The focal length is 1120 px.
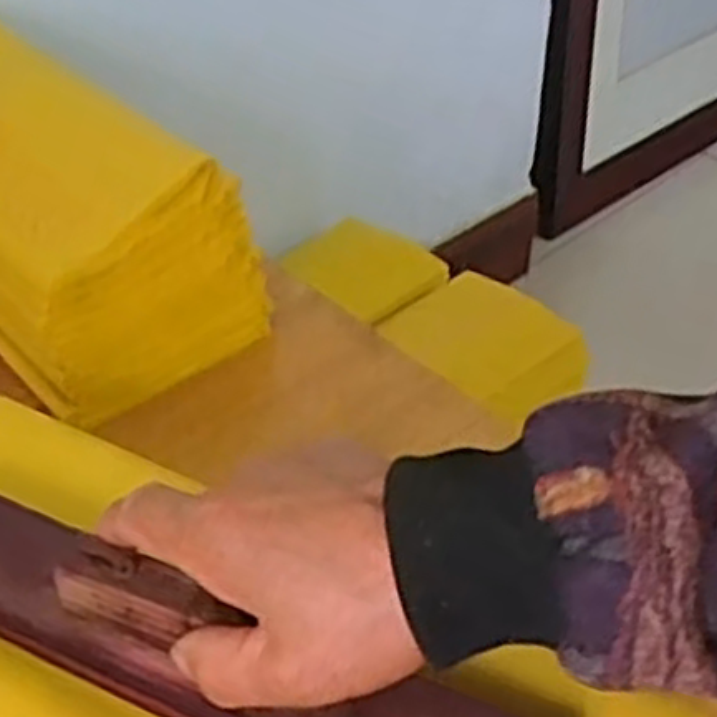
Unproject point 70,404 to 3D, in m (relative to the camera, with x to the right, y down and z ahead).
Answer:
(-0.146, 0.024, 0.563)

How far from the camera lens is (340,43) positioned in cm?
131.0

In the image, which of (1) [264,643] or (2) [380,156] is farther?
(2) [380,156]

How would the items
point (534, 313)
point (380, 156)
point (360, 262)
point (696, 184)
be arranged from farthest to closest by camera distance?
1. point (696, 184)
2. point (380, 156)
3. point (360, 262)
4. point (534, 313)

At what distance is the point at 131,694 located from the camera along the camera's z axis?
37.8 centimetres

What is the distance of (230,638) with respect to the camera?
0.337 metres

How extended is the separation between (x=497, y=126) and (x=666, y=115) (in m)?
0.327

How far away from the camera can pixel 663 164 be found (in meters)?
1.590

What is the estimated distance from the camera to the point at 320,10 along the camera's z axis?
128.3cm

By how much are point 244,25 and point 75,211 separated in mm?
815

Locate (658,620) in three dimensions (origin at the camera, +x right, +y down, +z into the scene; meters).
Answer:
(0.078, 0.068, 0.295)

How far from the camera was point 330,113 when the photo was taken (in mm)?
1339

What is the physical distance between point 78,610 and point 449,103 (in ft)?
3.490

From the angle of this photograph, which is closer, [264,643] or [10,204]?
[264,643]

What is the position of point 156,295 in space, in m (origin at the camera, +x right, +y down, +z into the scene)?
(-0.103, -0.032, 0.568)

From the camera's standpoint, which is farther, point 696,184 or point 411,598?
point 696,184

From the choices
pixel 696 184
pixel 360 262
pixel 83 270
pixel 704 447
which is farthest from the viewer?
pixel 696 184

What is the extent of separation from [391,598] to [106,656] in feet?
0.392

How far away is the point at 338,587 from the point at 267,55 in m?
1.081

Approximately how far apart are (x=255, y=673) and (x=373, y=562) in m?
0.049

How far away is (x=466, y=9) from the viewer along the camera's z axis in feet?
4.189

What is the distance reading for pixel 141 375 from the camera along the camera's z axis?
22.72 inches

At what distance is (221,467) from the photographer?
55.5cm
